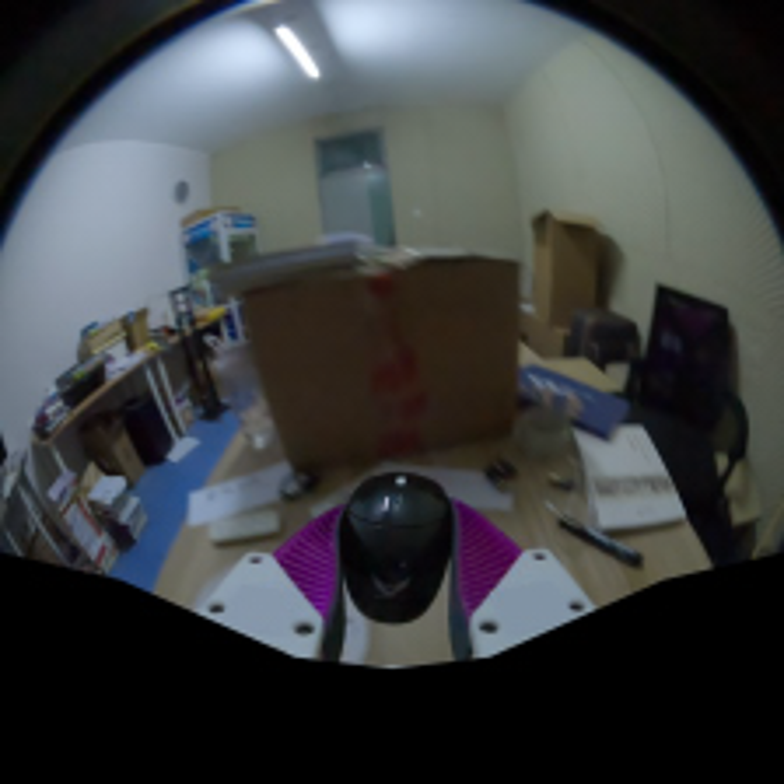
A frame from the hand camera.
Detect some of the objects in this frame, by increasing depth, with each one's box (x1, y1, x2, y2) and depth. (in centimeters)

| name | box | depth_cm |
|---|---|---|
| black pen | [546, 500, 644, 567] | 32.2 |
| open notebook | [574, 424, 686, 532] | 34.7 |
| large cardboard box | [245, 252, 518, 469] | 43.9 |
| white paper sheet | [312, 462, 514, 518] | 44.0 |
| white paper sheet | [189, 462, 290, 525] | 46.0 |
| blue book | [518, 364, 630, 438] | 50.9 |
| clear plastic cup | [206, 336, 273, 448] | 52.1 |
| large cardboard box | [532, 210, 602, 329] | 163.3 |
| large cardboard box | [518, 308, 570, 357] | 200.5 |

